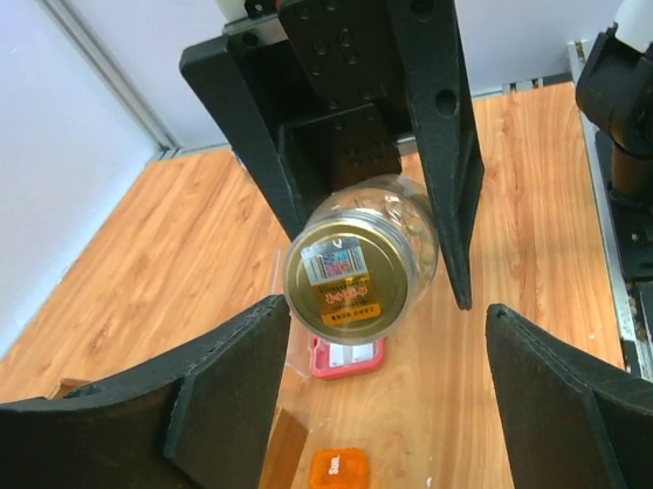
For the fingertips to be even with the flat pink translucent rectangular box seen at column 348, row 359, the arm must advance 0.102 meters.
From the fingertips, the distance to the small orange block comes to 0.223 meters.
The side-to-side move that centers the gripper on the flat pink translucent rectangular box is 0.031 meters to the left.
